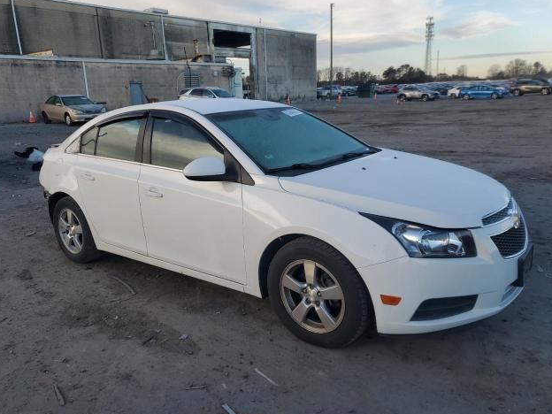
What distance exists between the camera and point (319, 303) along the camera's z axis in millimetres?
3064

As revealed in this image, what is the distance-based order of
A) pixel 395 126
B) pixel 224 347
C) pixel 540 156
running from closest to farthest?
pixel 224 347, pixel 540 156, pixel 395 126

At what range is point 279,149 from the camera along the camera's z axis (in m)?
3.67

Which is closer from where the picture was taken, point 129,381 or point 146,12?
point 129,381

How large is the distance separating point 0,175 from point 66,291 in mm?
7160

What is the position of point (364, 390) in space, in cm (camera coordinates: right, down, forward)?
(52, 108, 270)

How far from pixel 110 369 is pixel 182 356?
47 centimetres

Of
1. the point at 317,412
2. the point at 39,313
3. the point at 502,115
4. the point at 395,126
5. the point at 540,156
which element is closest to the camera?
the point at 317,412

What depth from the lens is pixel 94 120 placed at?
15.0 feet

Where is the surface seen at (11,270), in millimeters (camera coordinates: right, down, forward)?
(-2705, 646, 4701)

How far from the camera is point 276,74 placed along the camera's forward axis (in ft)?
171

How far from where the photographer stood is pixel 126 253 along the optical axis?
421cm

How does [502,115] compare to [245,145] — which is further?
[502,115]

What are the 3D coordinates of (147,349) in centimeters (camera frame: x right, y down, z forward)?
(-90, 100, 321)

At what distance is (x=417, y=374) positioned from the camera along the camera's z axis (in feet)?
9.29

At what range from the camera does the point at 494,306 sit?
289cm

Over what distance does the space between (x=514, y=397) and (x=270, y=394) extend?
1381 millimetres

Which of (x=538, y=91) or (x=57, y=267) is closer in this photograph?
(x=57, y=267)

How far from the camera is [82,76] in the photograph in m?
29.9

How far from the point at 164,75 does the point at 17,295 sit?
3281cm

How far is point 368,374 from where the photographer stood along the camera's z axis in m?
2.85

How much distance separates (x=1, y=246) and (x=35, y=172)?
5.54m

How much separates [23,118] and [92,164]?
88.5 feet
